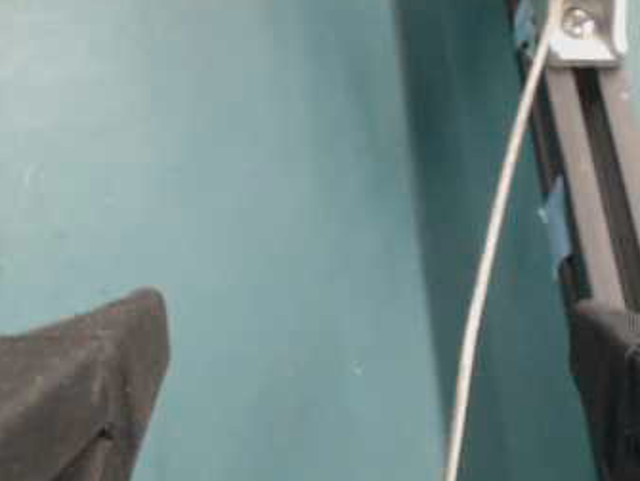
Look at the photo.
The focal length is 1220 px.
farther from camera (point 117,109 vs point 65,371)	Point 117,109.
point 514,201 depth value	307 millimetres.
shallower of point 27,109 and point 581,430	Point 581,430.
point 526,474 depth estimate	263 millimetres.
